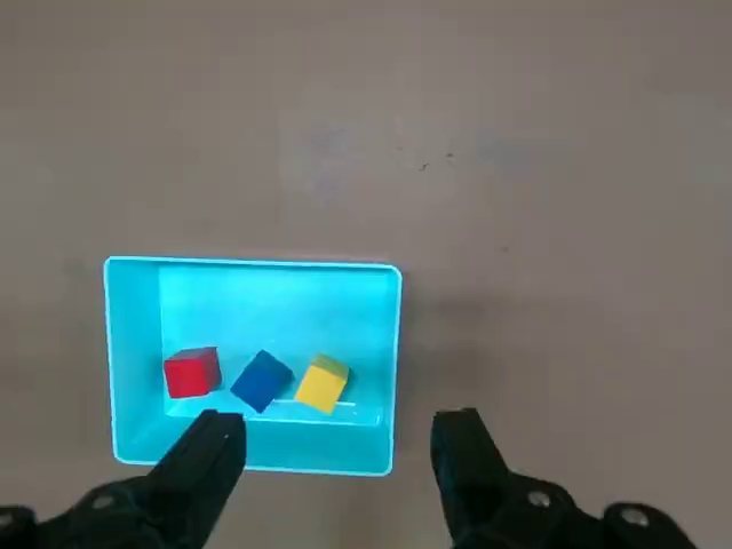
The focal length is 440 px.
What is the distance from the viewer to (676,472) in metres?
0.594

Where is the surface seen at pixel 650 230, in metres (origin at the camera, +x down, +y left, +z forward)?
(-0.061, -0.351, 0.549)

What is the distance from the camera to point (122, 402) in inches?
20.14

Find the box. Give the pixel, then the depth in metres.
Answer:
(251,294), 0.571 metres

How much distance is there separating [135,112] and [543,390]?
0.630 m

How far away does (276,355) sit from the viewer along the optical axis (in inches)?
22.93

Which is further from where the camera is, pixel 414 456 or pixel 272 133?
pixel 414 456

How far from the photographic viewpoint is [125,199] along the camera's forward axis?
1.836 ft

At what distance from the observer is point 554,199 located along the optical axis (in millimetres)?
546

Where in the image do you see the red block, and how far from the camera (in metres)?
(191, 374), 0.535 metres

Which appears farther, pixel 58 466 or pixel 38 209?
pixel 58 466

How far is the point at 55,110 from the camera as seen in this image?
54.6 cm

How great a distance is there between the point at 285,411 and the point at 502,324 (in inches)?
12.20

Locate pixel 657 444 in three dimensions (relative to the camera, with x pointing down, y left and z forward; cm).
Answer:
(22.2, -38.6, 58.9)

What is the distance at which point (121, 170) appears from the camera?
21.83 inches

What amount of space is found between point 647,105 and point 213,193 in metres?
0.542

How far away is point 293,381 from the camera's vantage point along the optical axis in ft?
1.930

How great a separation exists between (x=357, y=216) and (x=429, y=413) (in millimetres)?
276
